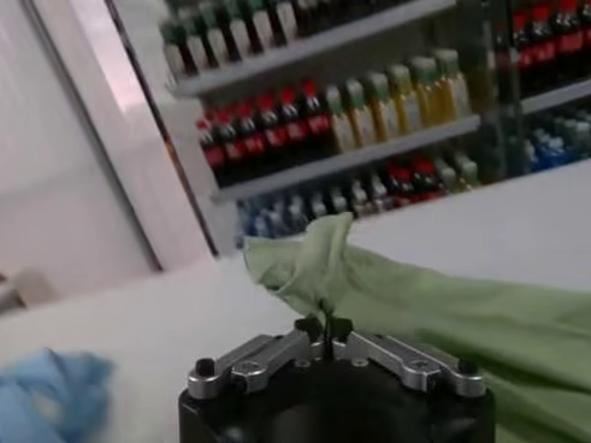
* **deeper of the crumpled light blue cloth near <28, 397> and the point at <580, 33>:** The point at <580, 33>.
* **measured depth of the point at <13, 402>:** 34.1 centimetres.
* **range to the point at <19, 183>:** 201.8 centimetres.
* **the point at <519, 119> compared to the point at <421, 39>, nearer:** The point at <519, 119>.
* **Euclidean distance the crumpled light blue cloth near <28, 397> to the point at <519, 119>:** 124.5 centimetres.
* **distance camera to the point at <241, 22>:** 119.4 centimetres.
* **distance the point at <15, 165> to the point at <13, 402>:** 205.6 centimetres.
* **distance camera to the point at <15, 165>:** 198.4 centimetres.
